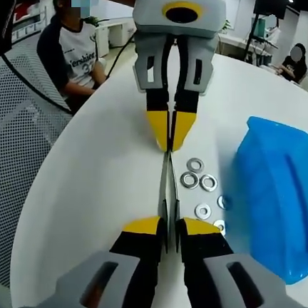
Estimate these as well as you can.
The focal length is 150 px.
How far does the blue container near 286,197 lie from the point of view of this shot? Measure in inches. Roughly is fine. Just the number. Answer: 5
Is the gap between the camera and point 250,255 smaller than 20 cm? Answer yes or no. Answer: Yes.
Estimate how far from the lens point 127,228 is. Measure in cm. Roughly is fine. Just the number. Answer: 9
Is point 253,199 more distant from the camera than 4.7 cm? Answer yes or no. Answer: Yes.
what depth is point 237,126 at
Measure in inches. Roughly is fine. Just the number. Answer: 8
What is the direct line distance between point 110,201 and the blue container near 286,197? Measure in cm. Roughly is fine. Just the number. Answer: 20
